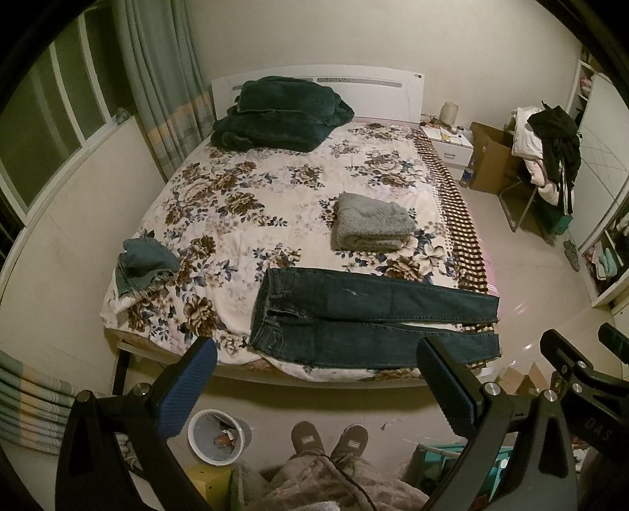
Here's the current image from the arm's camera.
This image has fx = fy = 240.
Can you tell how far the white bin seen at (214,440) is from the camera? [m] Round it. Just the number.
0.83

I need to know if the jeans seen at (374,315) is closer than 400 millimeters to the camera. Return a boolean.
False

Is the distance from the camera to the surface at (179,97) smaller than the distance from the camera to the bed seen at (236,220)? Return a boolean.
False

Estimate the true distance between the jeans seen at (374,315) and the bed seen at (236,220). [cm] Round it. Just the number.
70

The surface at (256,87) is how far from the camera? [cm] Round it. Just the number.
130

